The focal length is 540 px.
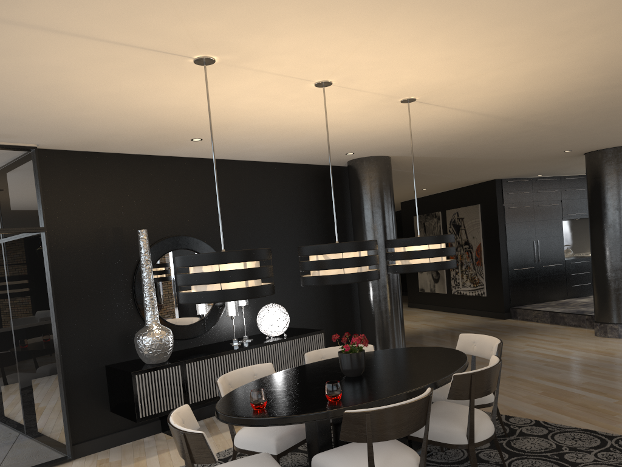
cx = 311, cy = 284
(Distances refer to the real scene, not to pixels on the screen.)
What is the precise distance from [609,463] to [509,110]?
3011mm

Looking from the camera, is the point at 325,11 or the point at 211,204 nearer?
the point at 325,11

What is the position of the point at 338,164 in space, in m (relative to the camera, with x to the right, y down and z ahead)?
(0.35, -1.55, 6.92)

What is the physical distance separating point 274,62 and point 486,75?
60.9 inches

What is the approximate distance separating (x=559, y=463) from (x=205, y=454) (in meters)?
2.54

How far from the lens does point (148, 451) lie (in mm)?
4788

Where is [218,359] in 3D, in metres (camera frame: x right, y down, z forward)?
(-0.88, 0.71, 5.08)

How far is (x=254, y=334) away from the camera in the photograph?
6.08 m

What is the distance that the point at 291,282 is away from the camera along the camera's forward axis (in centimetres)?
646

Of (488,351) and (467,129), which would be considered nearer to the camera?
(488,351)

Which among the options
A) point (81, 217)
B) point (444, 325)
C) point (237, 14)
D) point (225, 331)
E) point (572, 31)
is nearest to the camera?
point (237, 14)

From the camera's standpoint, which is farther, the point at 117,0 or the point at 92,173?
the point at 92,173

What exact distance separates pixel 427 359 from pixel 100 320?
9.74 ft

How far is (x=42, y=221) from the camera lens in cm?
459

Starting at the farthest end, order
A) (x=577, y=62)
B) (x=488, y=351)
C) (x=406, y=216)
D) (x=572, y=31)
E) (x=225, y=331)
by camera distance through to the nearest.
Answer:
(x=406, y=216) → (x=225, y=331) → (x=488, y=351) → (x=577, y=62) → (x=572, y=31)

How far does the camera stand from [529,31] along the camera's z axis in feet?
9.71

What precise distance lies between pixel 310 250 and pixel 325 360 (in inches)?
46.5

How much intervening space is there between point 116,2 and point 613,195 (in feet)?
24.5

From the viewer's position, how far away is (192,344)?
556cm

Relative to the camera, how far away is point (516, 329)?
925cm

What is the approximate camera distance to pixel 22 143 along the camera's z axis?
4398 millimetres

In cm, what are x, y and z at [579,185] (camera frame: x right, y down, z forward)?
(552, -203, 1101)

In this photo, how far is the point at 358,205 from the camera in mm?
6639
